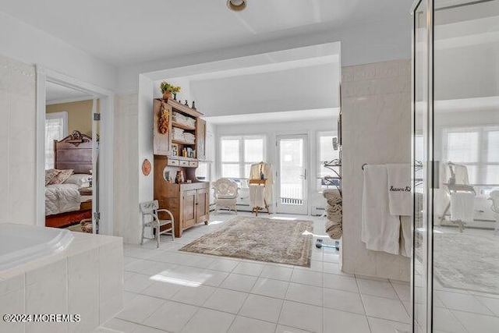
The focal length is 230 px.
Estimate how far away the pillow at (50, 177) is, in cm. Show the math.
Edge pixels: (50, 168), (50, 184)
Real size ≈ 28.5 cm
Size in the image = 184 - 168 = 16 px
Distance = focal length × real size / size in the image = 230 × 28.5 / 16 = 409.7 cm
